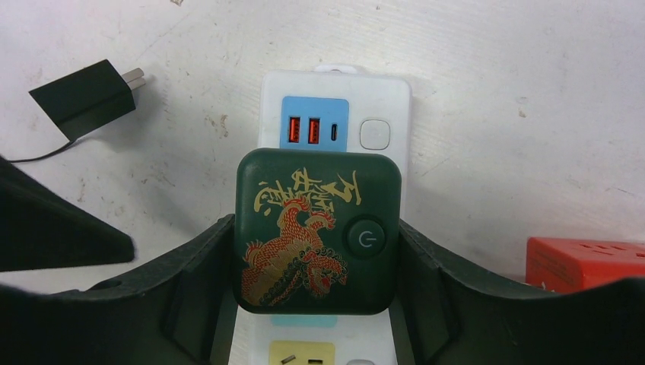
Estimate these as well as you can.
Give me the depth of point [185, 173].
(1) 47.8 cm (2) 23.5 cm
(2) 23.5 cm
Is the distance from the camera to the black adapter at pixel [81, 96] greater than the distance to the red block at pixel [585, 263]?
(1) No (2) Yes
(2) Yes
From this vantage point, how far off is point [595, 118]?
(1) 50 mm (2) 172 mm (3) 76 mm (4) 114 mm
(2) 172 mm
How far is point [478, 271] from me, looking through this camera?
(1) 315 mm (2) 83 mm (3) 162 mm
(2) 83 mm
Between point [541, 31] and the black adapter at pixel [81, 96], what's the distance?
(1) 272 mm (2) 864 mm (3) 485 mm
(1) 272 mm
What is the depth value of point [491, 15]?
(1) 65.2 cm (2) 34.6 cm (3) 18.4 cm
(3) 18.4 cm
